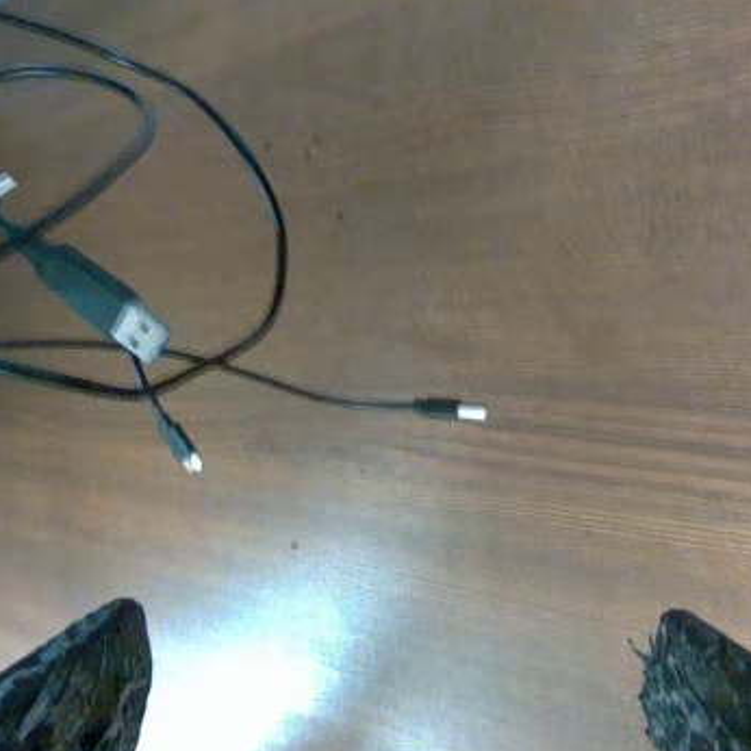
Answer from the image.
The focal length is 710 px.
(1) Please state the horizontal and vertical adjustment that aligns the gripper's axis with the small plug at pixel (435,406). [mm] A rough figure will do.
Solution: right 14 millimetres, down 108 millimetres
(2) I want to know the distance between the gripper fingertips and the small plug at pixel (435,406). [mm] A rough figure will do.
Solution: 308 millimetres
